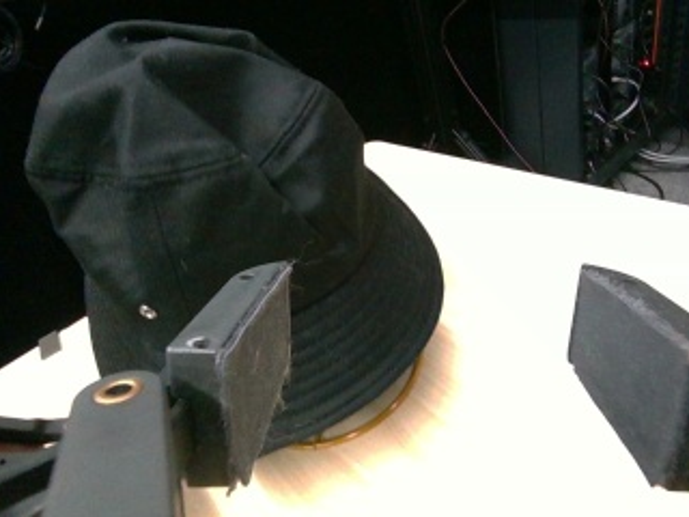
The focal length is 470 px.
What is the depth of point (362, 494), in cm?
29.6
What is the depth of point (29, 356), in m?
0.521
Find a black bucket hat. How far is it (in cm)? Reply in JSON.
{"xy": [199, 177], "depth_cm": 20.6}
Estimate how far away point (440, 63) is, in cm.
148.1
